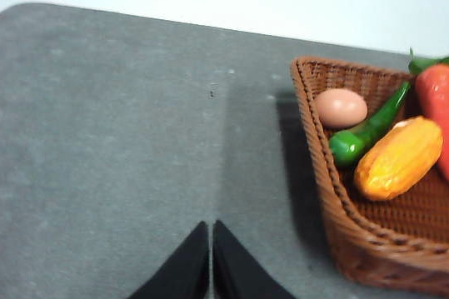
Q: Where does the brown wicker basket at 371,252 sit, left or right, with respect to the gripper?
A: I'm going with right.
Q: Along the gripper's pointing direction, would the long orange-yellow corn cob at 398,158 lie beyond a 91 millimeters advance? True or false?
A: True.
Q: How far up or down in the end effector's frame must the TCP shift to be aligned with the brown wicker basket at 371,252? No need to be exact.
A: The gripper should go 6 centimeters down.
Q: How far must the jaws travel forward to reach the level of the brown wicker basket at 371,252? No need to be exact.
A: Approximately 7 centimeters.
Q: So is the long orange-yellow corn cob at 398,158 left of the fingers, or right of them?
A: Easy: right.
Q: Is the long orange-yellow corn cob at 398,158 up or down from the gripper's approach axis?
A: It's down.
